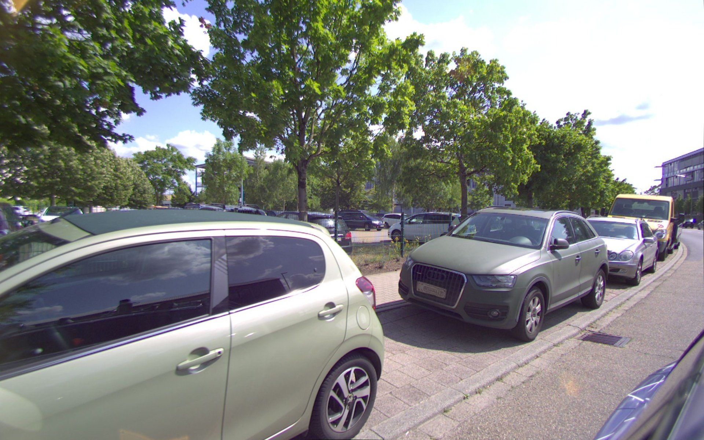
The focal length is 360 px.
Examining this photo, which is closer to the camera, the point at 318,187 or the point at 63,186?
the point at 63,186

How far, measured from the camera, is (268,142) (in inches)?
345

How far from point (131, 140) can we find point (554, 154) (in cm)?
2019

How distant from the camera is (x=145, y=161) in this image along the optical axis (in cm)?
6798

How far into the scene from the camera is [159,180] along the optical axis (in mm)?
75048

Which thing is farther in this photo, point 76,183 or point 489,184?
point 76,183

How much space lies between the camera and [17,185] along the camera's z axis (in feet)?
65.6

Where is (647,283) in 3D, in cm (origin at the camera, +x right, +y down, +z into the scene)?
(694, 150, 841)

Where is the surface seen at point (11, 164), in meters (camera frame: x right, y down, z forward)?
(-17.45, -2.58, 18.90)

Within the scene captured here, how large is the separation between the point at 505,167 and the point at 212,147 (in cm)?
1560

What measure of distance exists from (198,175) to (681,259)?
871 inches

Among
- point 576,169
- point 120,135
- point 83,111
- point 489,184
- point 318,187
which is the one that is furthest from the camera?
point 318,187

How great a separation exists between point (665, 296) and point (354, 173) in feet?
34.4

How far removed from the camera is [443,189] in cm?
3929

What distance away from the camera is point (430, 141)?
17615mm

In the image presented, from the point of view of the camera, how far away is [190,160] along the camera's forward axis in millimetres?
73947

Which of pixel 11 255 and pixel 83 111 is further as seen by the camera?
pixel 83 111

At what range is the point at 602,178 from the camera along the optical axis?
25.8 m

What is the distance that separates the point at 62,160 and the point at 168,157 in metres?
56.8

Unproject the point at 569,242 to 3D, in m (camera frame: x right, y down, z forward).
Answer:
(3.41, 0.40, 5.58)

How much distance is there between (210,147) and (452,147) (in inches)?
542

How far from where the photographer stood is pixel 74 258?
4.85 feet

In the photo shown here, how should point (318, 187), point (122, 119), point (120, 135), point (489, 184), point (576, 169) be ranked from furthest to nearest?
point (318, 187), point (576, 169), point (489, 184), point (122, 119), point (120, 135)
